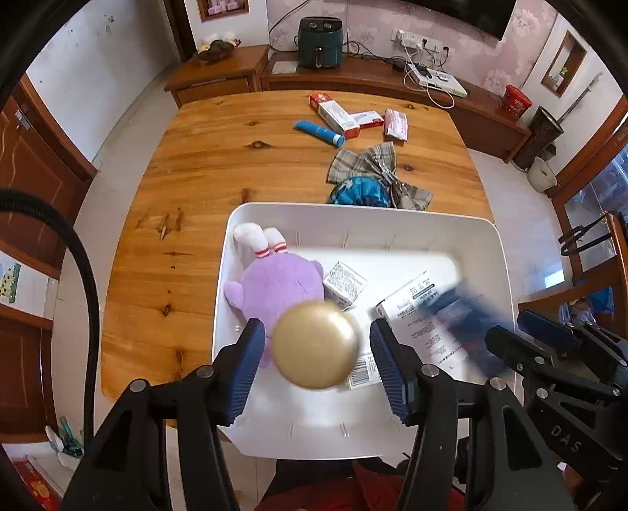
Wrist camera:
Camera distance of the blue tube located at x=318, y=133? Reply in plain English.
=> Somewhere near 340 mm.
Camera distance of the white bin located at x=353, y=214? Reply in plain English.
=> Somewhere near 236 mm.
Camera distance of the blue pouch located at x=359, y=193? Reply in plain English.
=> Somewhere near 280 mm.
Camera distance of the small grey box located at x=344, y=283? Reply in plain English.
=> Somewhere near 247 mm.
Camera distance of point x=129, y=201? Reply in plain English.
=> Somewhere near 1010 mm.
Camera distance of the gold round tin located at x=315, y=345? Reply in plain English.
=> Somewhere near 109 mm.
